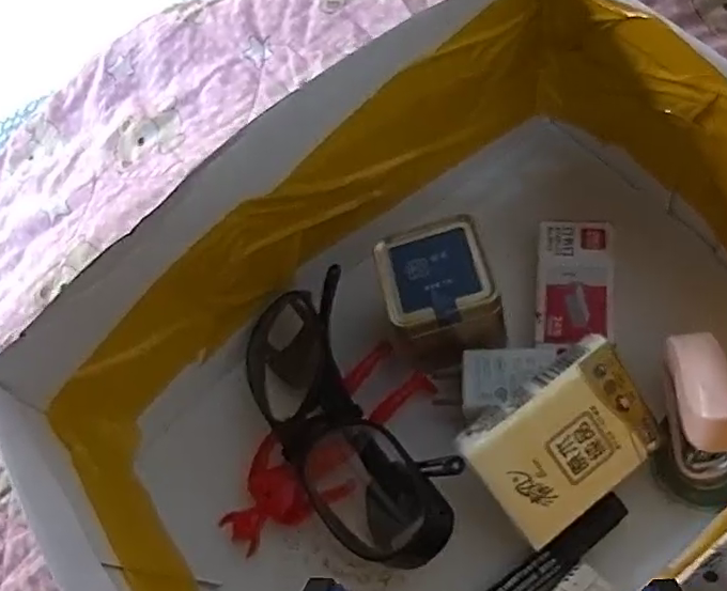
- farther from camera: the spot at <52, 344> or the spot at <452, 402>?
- The spot at <452, 402> is further away.
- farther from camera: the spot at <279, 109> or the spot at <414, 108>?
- The spot at <414, 108> is further away.
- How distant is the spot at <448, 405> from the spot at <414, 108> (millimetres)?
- Around 140 mm.
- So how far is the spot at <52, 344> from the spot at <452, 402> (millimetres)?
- 181 mm or so.
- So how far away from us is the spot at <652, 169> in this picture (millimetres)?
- It's 308 mm away.
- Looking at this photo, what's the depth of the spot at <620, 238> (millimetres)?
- That's 320 mm.
